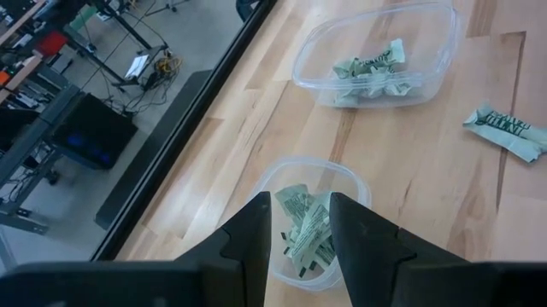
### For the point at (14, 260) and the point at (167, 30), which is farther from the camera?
the point at (167, 30)

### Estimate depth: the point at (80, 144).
2.11m

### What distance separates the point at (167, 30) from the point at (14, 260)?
2.85m

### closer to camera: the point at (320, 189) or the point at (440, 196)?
the point at (440, 196)

